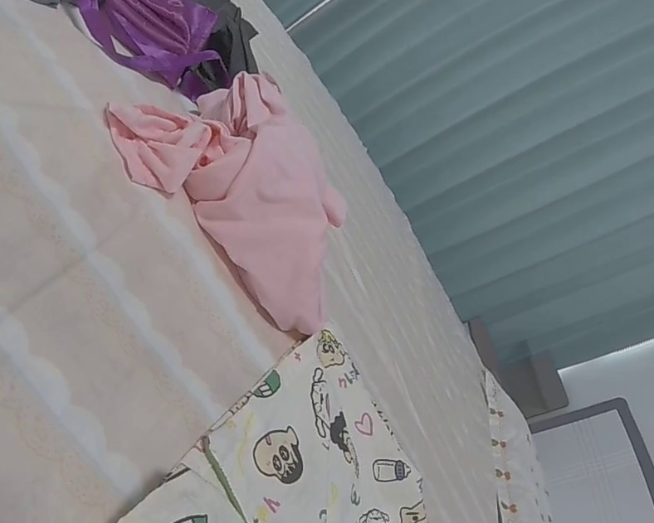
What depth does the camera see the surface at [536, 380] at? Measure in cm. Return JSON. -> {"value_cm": 165.9}
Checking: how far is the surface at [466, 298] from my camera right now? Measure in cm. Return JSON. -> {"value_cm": 175.1}
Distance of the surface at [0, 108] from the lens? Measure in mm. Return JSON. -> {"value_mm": 204}
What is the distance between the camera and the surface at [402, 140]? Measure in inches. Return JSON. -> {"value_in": 60.7}
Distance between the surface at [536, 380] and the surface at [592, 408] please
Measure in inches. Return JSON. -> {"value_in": 10.1}
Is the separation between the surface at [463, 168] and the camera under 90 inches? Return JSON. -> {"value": true}
